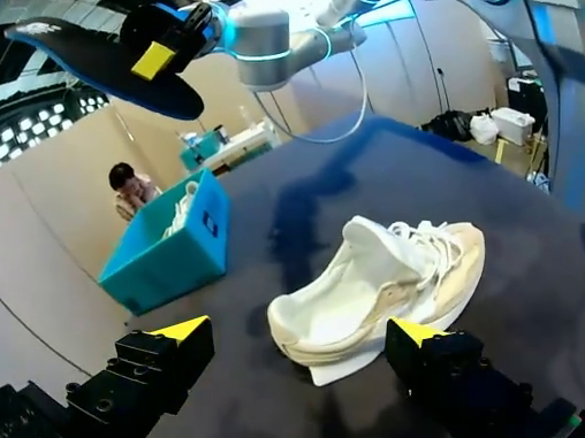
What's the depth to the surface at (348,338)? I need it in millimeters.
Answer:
197mm
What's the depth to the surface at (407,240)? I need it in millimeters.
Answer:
200mm
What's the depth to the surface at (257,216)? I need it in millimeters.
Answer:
617mm
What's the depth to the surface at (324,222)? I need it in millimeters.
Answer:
487mm
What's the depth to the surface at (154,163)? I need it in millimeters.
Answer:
2444mm
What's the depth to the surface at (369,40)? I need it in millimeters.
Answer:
1677mm
